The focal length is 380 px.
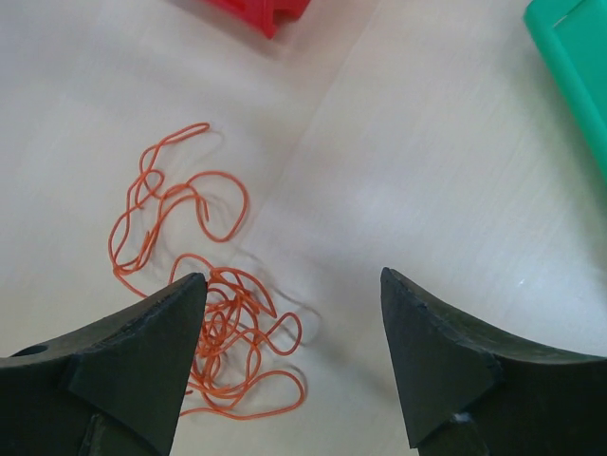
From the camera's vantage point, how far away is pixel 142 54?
26.4 cm

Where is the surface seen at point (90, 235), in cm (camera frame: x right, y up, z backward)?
(-15.1, -0.3, -26.2)

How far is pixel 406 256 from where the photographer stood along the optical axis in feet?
0.629

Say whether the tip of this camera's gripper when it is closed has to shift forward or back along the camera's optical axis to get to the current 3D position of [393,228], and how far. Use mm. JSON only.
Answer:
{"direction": "forward", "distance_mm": 46}

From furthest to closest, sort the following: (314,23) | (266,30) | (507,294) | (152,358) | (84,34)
(84,34), (314,23), (266,30), (507,294), (152,358)

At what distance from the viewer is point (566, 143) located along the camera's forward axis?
17.4 centimetres

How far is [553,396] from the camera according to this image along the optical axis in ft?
0.160

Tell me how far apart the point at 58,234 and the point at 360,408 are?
9.50 inches

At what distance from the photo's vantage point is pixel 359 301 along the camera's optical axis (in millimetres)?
197

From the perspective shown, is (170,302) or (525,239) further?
(525,239)

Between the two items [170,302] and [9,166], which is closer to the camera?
[170,302]

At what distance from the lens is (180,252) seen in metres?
0.236

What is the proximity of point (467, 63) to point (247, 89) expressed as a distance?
0.127 metres

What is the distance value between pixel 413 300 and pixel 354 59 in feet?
0.517

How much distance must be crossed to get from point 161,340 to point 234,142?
15.4 cm

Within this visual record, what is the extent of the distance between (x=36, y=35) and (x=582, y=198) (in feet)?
1.309

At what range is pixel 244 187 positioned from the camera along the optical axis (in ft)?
0.740

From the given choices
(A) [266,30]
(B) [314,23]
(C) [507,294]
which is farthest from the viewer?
(B) [314,23]

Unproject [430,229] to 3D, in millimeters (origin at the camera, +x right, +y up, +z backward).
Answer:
(63, 1, -189)

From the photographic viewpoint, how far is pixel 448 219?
0.614 ft

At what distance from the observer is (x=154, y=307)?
0.339 ft

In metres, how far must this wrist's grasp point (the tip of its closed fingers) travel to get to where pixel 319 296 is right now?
0.059

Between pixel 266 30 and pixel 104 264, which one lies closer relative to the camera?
pixel 266 30

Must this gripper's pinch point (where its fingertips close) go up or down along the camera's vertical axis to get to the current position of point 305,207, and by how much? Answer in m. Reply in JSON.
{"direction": "up", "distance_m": 0.032}

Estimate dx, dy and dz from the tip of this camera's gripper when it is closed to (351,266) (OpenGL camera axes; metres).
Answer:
(0.030, 0.000, -0.051)

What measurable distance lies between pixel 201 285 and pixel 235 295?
3.11 inches

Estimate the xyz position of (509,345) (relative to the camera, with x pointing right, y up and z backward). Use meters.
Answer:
(0.041, -0.023, -0.075)
